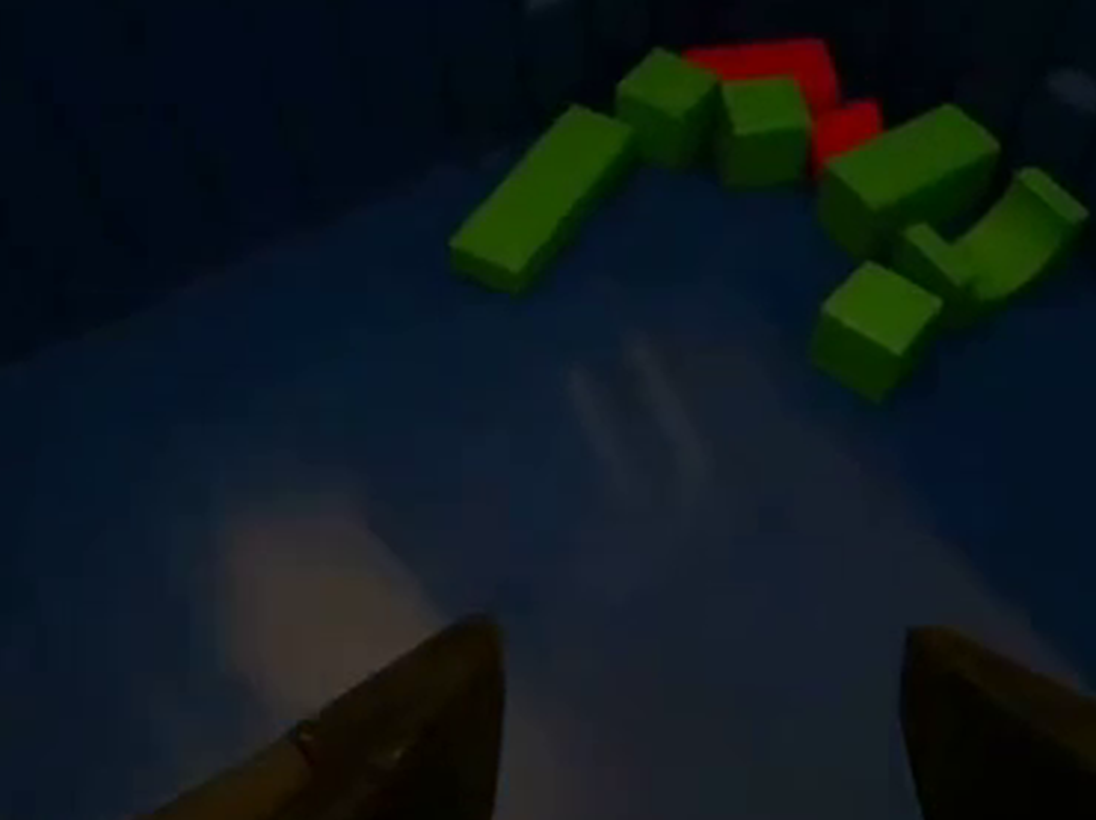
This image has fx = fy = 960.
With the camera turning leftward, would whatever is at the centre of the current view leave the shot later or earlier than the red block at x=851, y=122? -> later
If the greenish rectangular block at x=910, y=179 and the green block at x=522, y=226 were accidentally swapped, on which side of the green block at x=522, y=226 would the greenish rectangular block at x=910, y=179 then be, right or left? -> left
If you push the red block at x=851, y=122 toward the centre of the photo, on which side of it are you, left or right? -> right
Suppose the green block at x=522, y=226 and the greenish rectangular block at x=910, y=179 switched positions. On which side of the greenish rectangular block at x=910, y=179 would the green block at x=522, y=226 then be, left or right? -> right
